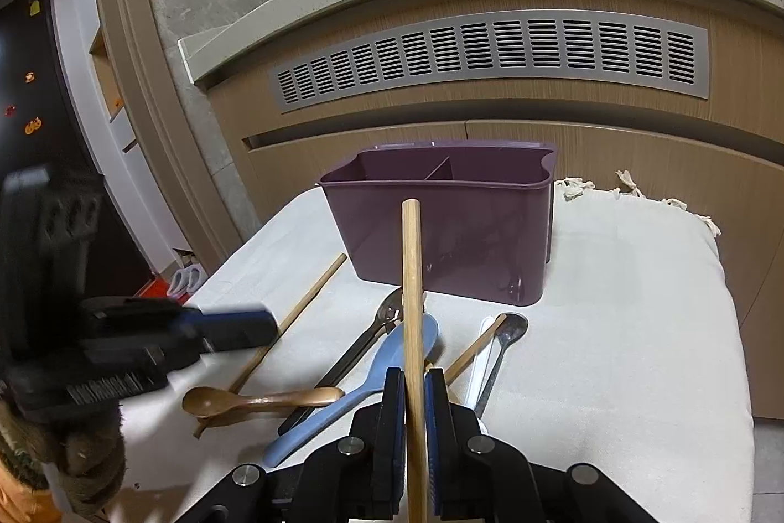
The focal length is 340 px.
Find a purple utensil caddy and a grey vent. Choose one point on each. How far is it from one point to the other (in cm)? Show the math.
Purple utensil caddy: at (484, 193), depth ≈ 20.9 cm
Grey vent: at (628, 49), depth ≈ 22.5 cm
Difference in the image plane ≈ 24.6 cm
Depth difference = 22.5 − 20.9 = 1.6 cm
Distance = √(difference in the image plane² + depth difference²) = √(24.6² + 1.6²) = 24.7 cm
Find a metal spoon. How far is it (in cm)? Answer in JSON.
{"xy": [514, 326], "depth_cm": 24.6}
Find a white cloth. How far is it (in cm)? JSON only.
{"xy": [625, 376], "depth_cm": 19.4}
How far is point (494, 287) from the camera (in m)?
0.260
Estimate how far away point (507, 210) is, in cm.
21.0
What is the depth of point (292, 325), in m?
0.302
